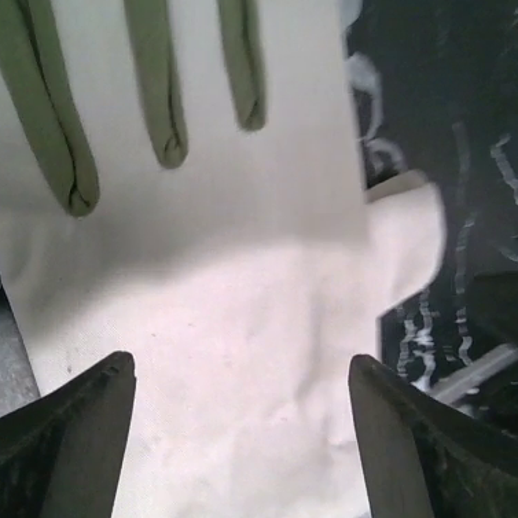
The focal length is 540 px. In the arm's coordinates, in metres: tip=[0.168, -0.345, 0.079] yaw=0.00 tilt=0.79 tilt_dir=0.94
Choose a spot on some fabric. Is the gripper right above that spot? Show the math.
Fabric: at (228, 265)
Spot straight below the gripper: (149, 305)
Offset right in the picture ≈ 0.033 m
Offset up in the picture ≈ 0.014 m
Picture right, in the arm's axes = (cos(yaw), sin(yaw)) = (cos(0.00), sin(0.00)) = (1.000, 0.000)
Picture up, in the arm's axes = (-sin(yaw), cos(yaw)) = (0.000, 1.000)
Move = offset right × picture right + offset up × picture up = 0.033 × (1.000, 0.000) + 0.014 × (0.000, 1.000) = (0.033, 0.014) m
Goal = tip + move = (0.168, -0.345) + (0.033, 0.014) = (0.201, -0.331) m
Length of the move = √(0.033² + 0.014²) = 0.036 m
Lined up (within 0.02 m)? 0.036 ≥ 0.02, so no
